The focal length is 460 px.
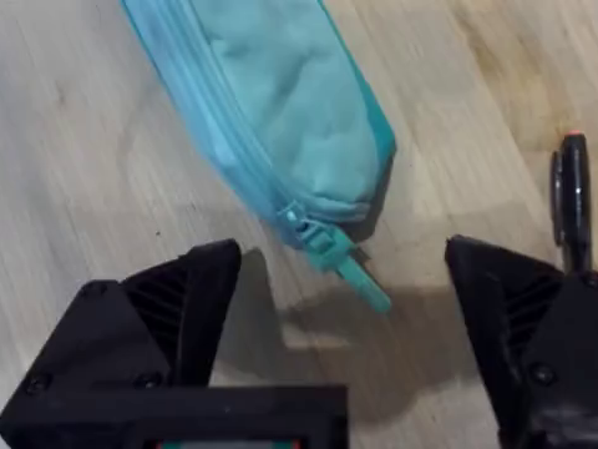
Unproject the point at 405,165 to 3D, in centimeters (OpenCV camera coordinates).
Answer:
(5.5, -3.0, 23.0)

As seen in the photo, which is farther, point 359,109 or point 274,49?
point 359,109

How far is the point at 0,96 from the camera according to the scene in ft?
0.878

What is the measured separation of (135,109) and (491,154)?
0.190 meters

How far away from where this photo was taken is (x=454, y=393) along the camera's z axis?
0.720 feet

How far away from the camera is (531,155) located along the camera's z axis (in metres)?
0.220

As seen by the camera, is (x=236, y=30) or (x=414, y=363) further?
(x=414, y=363)

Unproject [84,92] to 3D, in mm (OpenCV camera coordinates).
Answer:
(-117, -72, 260)

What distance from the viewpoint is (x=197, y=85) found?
158 mm

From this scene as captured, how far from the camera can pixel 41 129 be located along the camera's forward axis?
0.263 metres

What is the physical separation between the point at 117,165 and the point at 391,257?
0.154 m

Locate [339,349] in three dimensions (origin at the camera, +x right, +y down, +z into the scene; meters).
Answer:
(0.021, 0.063, 0.230)

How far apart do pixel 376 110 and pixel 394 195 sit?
0.046 metres

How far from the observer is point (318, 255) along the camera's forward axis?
0.582ft

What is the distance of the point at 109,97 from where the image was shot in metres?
0.258

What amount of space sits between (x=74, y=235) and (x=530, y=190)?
23.9 centimetres

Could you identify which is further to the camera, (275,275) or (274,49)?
(275,275)

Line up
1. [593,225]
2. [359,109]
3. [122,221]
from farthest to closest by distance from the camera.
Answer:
[122,221] > [593,225] > [359,109]

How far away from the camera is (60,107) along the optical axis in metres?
0.262

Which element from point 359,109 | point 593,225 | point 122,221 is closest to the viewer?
point 359,109

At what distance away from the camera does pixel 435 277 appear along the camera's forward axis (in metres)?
0.224

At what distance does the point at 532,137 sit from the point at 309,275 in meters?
0.133

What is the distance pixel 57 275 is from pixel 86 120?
85 millimetres
